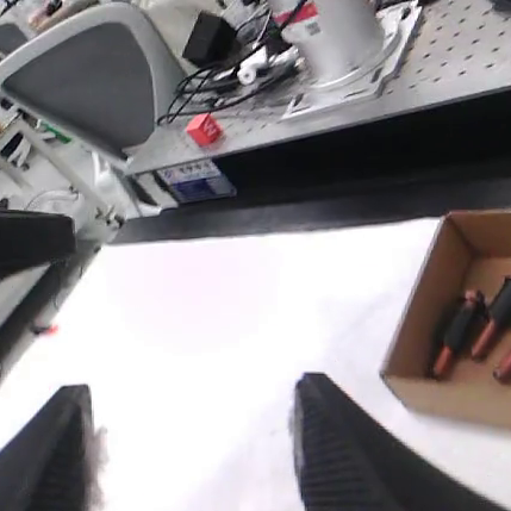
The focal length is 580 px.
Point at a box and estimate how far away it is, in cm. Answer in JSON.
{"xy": [467, 398], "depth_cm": 35.1}
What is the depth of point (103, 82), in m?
1.279
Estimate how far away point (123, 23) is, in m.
1.133
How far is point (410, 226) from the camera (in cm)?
53.0
